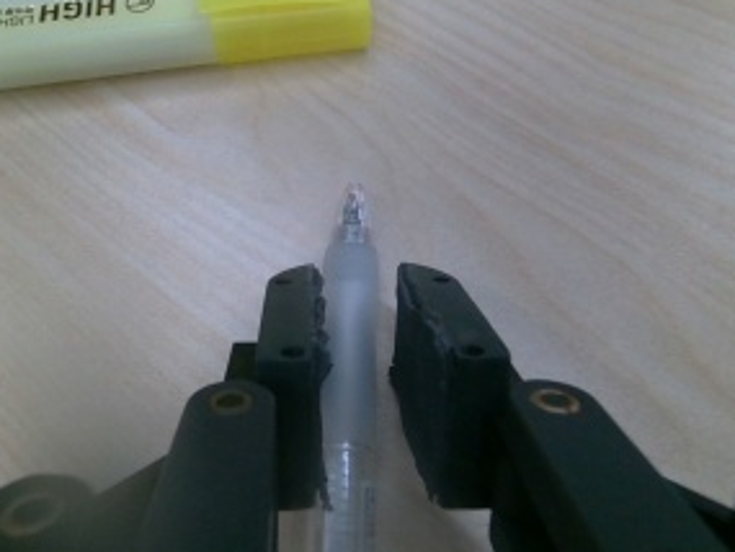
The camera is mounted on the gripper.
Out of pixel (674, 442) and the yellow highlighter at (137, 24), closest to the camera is pixel (674, 442).
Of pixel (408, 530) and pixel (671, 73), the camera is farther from pixel (671, 73).
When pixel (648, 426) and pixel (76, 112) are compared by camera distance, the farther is pixel (76, 112).
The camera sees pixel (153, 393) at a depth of 0.108 meters.
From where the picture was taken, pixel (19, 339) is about 0.111 meters away.
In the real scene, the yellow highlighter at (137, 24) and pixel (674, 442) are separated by 0.147 meters, point to point.
